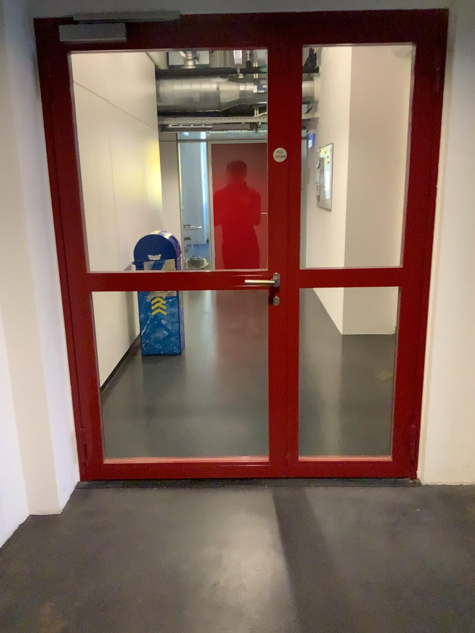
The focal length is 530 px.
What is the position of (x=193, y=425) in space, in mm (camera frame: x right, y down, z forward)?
(-292, 711, 3387)

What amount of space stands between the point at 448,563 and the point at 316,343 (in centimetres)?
265

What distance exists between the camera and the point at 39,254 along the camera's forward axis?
231 cm

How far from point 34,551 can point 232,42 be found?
7.56 ft

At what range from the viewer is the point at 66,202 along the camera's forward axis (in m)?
2.41

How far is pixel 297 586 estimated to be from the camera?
2.00 m

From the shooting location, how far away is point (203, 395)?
386cm

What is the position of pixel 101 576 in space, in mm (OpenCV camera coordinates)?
(-538, 1027, 2072)

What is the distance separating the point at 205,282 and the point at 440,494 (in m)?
1.53

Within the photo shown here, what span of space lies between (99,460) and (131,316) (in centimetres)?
222

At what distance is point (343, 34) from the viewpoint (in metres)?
2.19

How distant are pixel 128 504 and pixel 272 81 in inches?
80.6

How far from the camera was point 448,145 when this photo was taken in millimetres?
2289

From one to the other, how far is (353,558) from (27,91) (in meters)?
2.34

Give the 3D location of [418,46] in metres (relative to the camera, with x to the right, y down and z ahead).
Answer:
(0.76, -1.13, 2.23)

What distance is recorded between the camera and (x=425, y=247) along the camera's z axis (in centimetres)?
241

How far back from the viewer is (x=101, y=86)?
3.88 metres

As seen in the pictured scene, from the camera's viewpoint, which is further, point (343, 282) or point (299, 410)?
point (299, 410)

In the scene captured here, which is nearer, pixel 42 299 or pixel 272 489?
pixel 42 299

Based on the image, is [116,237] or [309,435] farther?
[116,237]

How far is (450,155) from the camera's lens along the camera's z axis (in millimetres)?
2289

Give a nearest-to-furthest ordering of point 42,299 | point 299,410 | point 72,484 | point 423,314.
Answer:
point 42,299 → point 423,314 → point 72,484 → point 299,410

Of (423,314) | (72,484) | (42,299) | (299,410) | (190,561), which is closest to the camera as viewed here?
(190,561)
